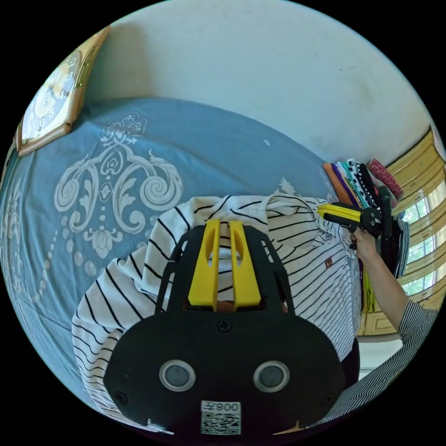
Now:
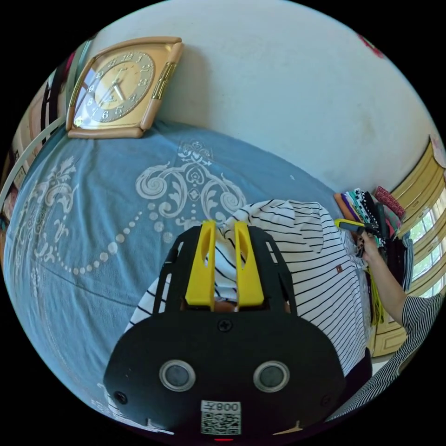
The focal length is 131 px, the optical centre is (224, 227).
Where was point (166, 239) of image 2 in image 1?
[77, 261]
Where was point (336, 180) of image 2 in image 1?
[326, 148]
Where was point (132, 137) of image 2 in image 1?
[61, 135]
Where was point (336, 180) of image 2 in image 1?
[325, 147]
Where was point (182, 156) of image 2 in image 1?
[104, 141]
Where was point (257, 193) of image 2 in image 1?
[201, 168]
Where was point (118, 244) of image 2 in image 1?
[46, 271]
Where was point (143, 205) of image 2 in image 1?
[58, 220]
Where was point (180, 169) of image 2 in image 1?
[97, 160]
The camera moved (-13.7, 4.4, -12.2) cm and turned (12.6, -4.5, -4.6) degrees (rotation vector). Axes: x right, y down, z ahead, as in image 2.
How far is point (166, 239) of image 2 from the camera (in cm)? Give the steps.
Same point in image 1: (77, 261)
Lens distortion: too large to triangulate
Depth by eye ≈ 26.3 cm
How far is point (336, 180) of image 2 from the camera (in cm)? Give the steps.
Same point in image 1: (325, 147)
Lens distortion: too large to triangulate
Depth by eye ≈ 86.1 cm
